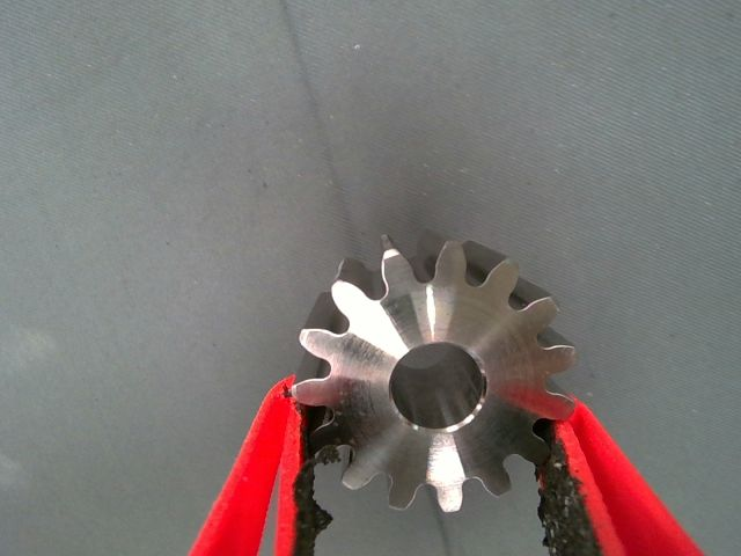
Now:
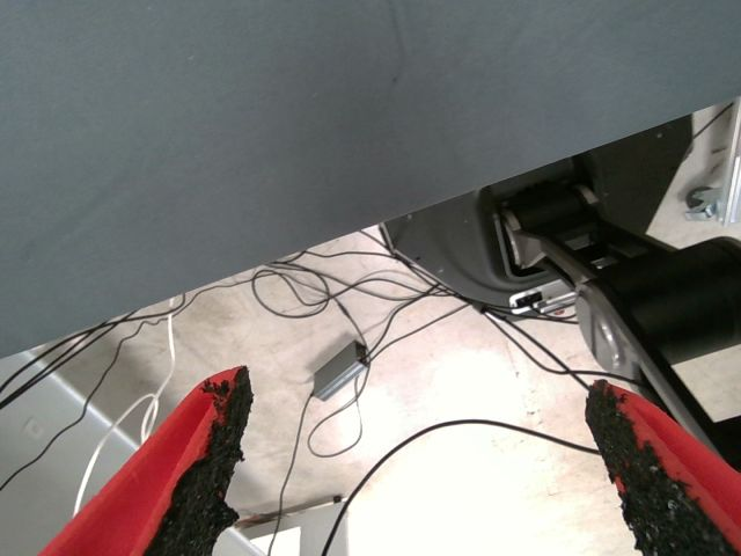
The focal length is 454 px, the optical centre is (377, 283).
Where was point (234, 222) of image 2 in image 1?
out of view
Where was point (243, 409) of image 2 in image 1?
on the gripper
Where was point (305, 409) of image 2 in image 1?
out of view
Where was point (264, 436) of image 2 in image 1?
out of view
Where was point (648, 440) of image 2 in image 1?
on the gripper
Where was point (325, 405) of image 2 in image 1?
out of view
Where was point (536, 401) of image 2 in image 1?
out of view
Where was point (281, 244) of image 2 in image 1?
out of view
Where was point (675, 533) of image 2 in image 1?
on the gripper
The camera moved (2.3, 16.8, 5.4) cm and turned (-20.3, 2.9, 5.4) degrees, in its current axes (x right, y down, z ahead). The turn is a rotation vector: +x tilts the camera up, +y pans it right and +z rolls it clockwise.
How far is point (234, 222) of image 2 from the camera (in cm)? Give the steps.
In image 1: out of view, so can't triangulate
Depth by eye ~ 23.4 cm
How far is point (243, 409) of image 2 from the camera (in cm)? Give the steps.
In image 1: it moves with the camera, so can't triangulate
Depth by eye ~ 9.3 cm
